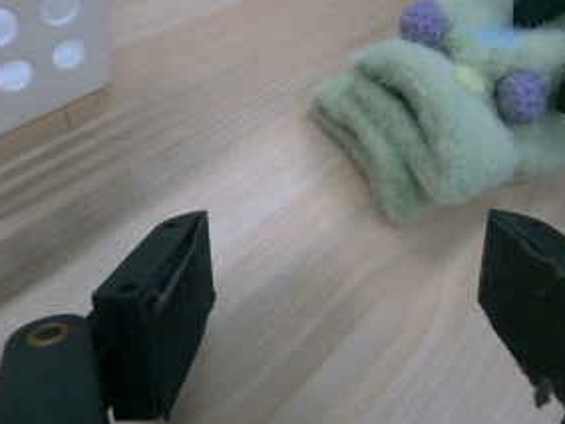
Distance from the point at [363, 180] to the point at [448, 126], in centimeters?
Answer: 3.8
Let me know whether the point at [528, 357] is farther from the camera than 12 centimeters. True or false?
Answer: False
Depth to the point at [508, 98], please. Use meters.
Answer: 0.129
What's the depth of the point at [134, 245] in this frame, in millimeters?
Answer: 123
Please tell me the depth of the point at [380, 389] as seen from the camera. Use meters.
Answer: 0.121
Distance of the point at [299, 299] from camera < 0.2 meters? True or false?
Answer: True
